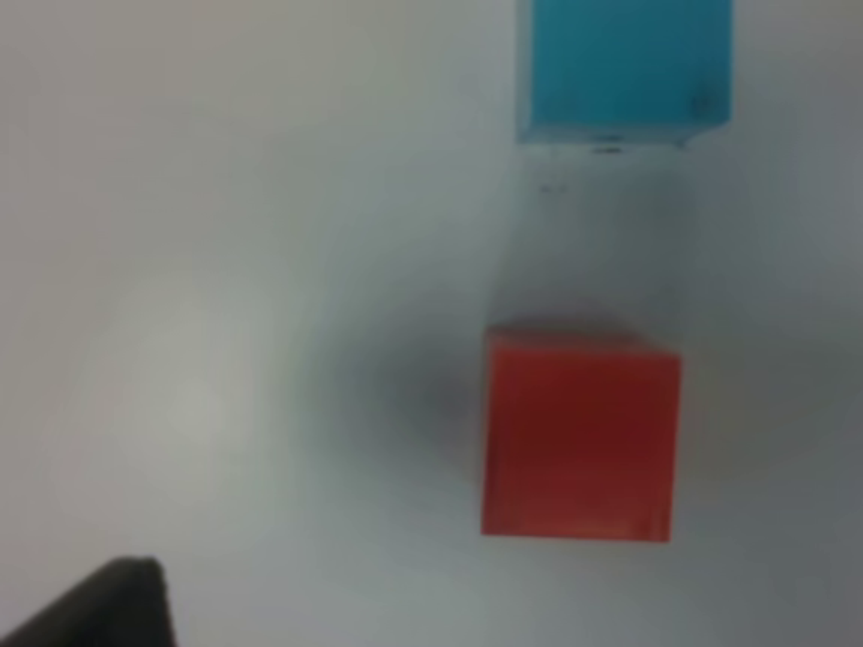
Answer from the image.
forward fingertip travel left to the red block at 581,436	60 millimeters
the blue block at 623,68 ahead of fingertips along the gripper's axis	80 millimeters
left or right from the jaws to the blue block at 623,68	Right
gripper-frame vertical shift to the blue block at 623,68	Up: 60 millimeters
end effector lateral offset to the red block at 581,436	Right: 16 millimeters
